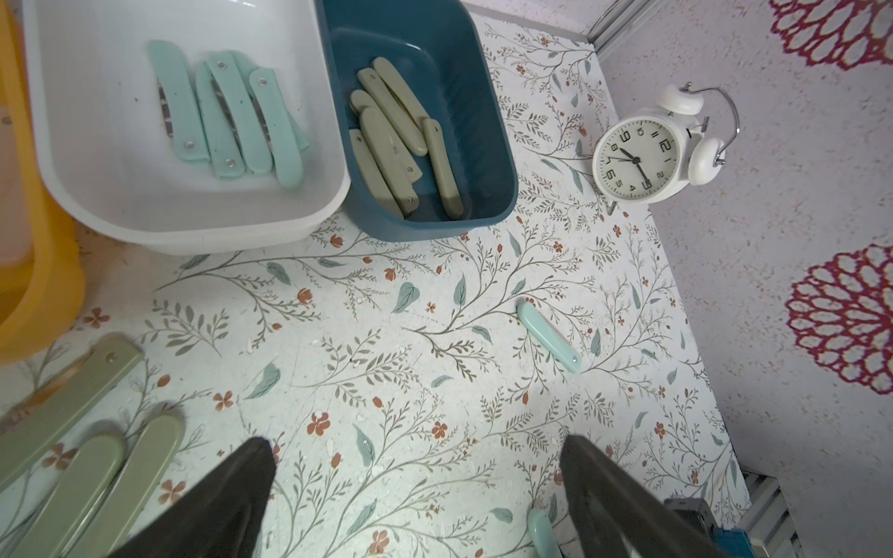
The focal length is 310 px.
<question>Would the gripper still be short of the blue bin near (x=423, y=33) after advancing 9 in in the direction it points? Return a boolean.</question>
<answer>True</answer>
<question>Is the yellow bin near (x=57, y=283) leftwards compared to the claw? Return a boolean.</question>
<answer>True</answer>
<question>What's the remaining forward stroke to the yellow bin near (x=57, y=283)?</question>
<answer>That'd be 88 mm.</answer>
